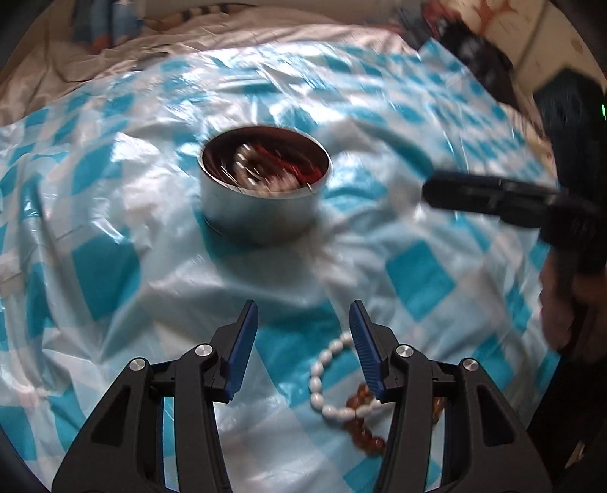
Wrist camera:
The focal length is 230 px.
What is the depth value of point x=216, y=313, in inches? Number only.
5.1

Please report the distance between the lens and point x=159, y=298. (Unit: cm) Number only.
12.1

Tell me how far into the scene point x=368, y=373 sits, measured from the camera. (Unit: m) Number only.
0.082

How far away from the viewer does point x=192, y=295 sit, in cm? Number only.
12.7

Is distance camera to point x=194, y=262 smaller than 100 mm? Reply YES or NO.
NO

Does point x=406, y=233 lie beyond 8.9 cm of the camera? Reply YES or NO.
YES

